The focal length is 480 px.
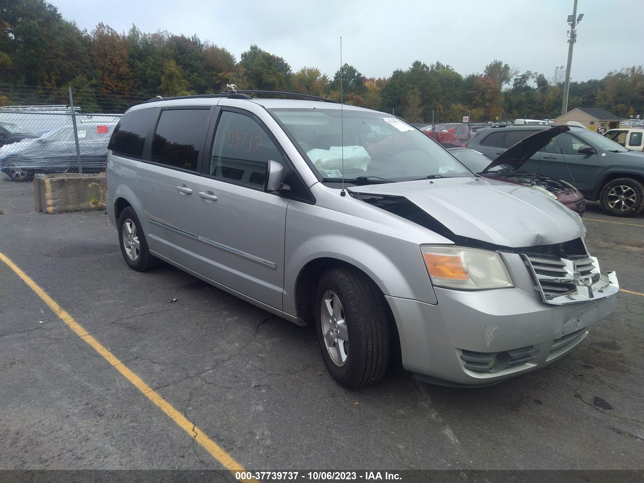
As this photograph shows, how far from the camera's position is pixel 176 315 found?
448 centimetres

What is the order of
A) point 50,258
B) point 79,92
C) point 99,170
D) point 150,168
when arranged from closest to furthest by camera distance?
point 150,168, point 50,258, point 99,170, point 79,92

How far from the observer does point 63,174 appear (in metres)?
10.2

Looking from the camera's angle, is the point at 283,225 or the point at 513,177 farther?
the point at 513,177

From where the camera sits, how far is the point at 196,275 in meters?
4.60

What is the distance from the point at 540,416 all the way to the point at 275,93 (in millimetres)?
3529

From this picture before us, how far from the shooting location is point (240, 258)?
152 inches

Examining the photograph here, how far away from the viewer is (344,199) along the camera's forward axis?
3.11 metres

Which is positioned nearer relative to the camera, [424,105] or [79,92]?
[79,92]

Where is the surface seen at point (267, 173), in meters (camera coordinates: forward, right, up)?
(3.30, -0.38, 0.47)

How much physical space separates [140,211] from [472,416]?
396 cm

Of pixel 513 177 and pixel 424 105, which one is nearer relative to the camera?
pixel 513 177

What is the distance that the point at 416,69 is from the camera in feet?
172

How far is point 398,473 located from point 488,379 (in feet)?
2.34

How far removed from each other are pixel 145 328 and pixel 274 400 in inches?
66.2

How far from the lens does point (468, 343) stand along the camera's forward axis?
8.41 feet

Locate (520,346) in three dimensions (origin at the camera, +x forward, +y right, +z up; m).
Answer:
(2.61, 1.08, -0.57)

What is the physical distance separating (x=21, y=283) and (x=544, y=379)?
530cm

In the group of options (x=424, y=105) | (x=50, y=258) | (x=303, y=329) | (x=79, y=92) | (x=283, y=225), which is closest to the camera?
(x=283, y=225)

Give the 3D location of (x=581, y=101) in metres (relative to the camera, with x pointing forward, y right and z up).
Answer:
(72.69, 39.48, 21.28)

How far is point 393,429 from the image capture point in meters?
2.79

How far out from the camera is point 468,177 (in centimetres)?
391

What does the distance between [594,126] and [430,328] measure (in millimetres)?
37411
